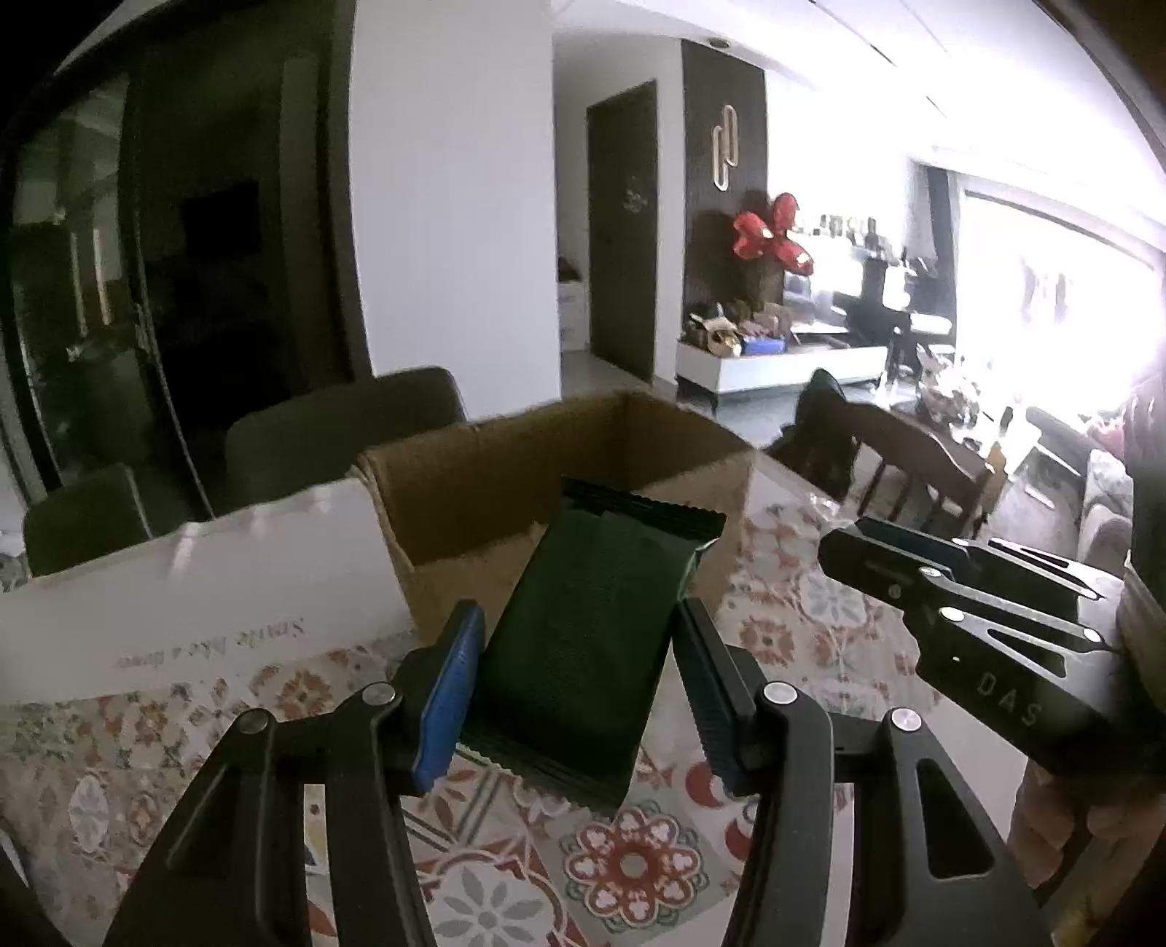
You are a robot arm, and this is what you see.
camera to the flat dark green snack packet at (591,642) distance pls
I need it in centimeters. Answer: That's 11.5 centimetres.
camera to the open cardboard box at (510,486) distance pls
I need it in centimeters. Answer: That's 36.4 centimetres.
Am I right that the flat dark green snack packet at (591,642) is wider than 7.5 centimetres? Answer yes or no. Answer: no
